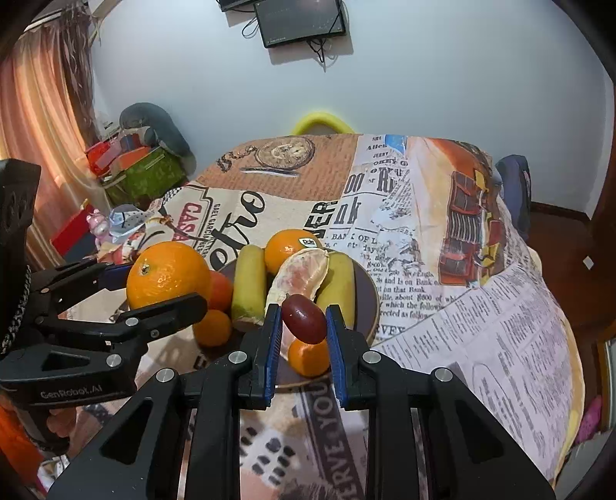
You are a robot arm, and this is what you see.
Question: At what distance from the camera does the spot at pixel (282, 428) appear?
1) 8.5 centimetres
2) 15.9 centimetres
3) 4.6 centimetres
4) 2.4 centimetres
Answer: 2

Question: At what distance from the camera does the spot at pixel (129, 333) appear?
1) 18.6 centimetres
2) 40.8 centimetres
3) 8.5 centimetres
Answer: 3

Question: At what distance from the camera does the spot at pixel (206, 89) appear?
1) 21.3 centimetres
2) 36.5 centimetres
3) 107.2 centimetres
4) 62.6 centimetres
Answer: 3

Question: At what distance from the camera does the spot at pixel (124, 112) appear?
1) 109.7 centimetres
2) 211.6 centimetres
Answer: 1

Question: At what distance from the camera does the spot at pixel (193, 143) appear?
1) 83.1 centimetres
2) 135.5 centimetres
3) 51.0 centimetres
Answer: 2

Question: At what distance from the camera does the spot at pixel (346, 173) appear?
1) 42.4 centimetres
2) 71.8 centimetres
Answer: 1

